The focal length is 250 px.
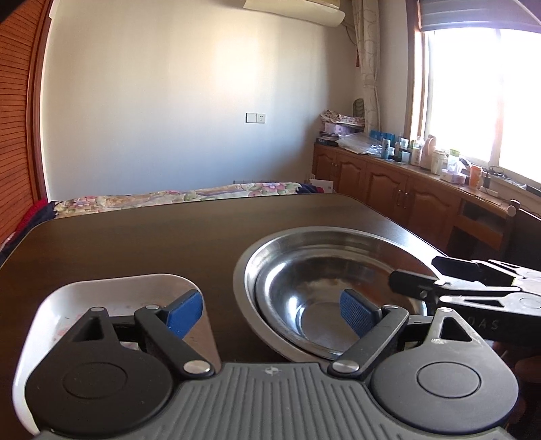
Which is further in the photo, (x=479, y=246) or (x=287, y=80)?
(x=287, y=80)

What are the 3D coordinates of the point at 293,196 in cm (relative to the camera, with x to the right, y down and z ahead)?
(4.1, -8.0, 51.0)

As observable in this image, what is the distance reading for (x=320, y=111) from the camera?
2.116 meters

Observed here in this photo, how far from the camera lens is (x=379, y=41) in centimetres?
155.8

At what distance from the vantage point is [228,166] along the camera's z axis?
2072mm

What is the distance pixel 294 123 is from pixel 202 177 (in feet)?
3.087

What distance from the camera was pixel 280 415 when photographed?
4.5cm

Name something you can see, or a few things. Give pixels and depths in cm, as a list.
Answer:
- wooden cabinets [389, 183]: 145.1 cm
- dark wooden table [152, 244]: 30.7 cm

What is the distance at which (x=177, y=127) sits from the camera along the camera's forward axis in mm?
1785

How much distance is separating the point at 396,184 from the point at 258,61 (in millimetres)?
1492

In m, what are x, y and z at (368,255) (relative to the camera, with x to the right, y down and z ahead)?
(0.084, 0.017, 0.213)

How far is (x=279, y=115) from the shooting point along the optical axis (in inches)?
79.56

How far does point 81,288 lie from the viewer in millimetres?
169

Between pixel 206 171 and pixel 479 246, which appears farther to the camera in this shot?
pixel 206 171

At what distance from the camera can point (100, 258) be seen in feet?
0.867

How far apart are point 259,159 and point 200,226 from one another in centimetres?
189.2

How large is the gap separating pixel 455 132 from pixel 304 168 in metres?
1.407

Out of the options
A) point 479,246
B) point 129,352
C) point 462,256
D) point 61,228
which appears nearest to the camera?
point 129,352
